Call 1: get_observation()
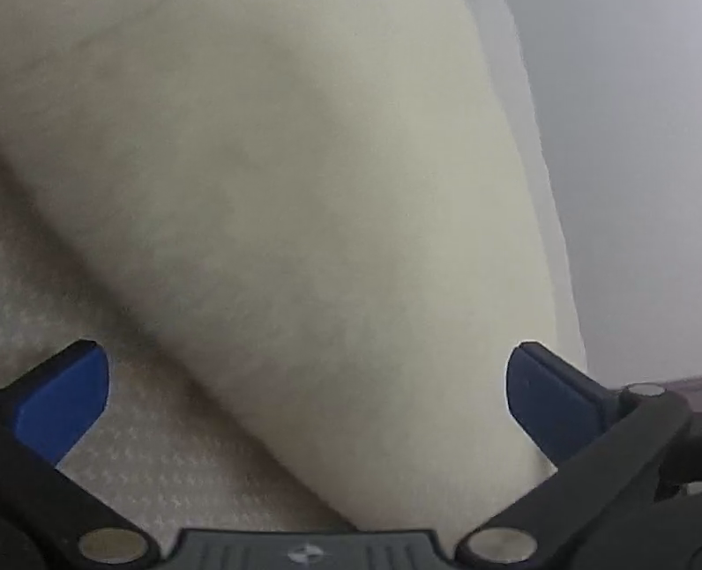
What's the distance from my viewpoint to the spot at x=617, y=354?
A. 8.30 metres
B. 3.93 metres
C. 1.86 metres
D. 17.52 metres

C

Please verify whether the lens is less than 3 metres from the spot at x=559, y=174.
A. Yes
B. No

A

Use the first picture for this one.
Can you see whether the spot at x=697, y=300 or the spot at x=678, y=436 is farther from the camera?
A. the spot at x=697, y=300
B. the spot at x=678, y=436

A

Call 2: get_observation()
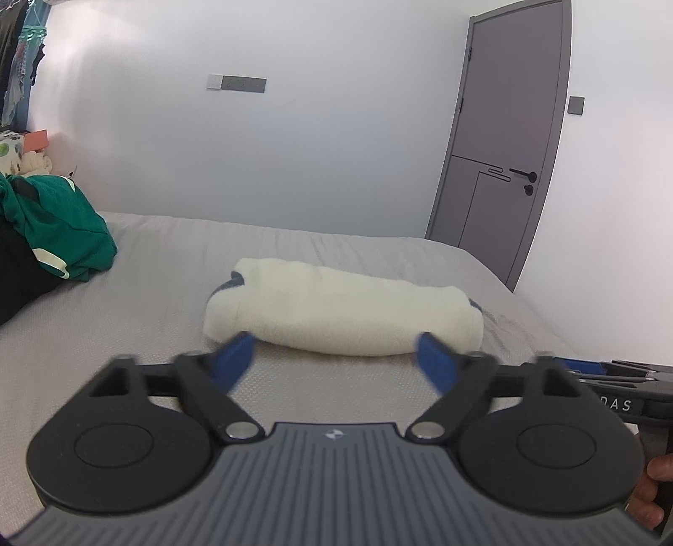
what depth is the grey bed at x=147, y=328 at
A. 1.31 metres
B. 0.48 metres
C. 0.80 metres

B

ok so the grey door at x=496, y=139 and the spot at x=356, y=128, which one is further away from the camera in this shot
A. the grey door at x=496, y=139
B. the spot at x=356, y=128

B

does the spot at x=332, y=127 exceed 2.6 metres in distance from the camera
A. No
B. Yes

A

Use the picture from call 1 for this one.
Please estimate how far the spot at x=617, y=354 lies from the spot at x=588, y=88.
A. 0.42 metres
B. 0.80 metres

B

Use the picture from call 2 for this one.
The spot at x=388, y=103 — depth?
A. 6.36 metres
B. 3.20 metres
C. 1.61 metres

C

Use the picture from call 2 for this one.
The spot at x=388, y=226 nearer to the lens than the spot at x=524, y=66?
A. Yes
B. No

B

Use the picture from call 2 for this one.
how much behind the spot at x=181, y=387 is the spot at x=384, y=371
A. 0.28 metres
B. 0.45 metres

B

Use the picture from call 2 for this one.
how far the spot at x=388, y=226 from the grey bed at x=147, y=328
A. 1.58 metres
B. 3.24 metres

A

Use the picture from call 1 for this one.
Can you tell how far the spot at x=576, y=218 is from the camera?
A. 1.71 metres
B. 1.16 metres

A

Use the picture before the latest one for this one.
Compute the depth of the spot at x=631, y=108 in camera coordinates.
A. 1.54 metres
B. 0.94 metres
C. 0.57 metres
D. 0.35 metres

A

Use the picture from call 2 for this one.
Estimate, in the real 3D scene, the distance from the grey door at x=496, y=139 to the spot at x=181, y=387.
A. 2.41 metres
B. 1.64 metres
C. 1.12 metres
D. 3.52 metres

B

